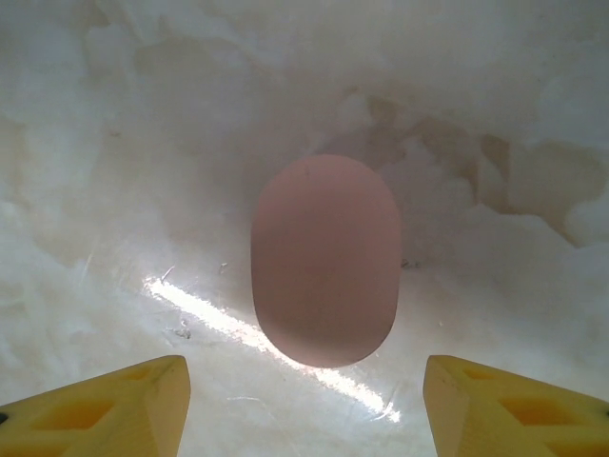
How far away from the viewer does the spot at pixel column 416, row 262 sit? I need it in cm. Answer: 12.2 cm.
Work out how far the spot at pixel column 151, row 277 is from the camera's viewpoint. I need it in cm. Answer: 13.3 cm.
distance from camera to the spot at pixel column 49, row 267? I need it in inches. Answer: 5.4 in.
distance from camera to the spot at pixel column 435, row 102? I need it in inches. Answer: 4.4 in.
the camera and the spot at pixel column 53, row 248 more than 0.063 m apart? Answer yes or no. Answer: Yes.
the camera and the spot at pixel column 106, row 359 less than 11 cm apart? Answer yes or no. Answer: No.
